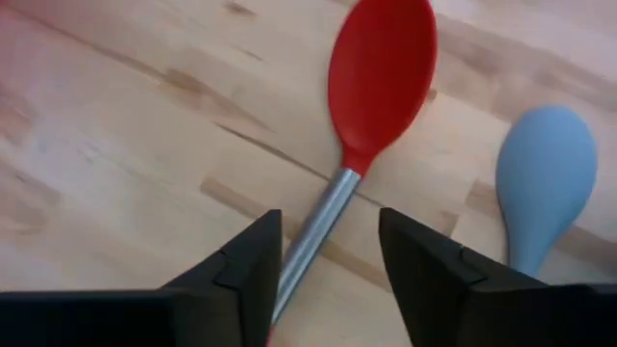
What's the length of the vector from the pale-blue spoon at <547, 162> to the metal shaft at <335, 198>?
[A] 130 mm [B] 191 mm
[A] 130 mm
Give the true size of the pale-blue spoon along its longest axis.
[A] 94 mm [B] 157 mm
[A] 94 mm
